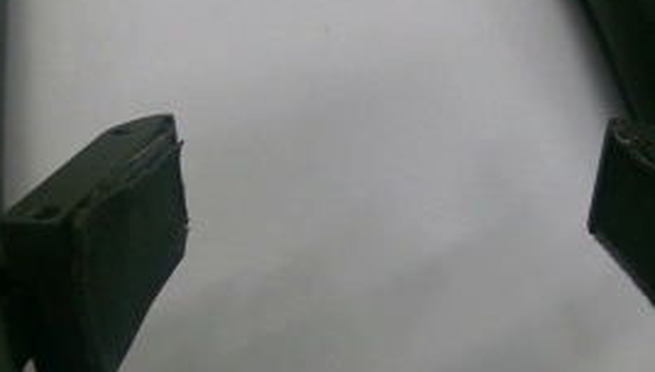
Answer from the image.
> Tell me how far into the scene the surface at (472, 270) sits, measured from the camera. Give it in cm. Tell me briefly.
The surface at (472, 270) sits about 13.4 cm away.
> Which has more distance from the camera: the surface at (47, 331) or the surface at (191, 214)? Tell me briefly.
The surface at (191, 214) is the more distant one.
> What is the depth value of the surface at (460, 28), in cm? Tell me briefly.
Somewhere near 17.8 cm.
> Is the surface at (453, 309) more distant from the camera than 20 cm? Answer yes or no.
no
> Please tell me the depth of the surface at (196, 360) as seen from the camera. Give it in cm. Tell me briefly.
The camera is 12.3 cm from the surface at (196, 360).
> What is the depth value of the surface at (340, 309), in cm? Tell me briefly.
About 12.9 cm.
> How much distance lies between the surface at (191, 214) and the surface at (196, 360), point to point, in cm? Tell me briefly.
Best guess: 3.7 cm.
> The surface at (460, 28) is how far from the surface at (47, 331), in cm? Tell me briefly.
Somewhere around 15.3 cm.
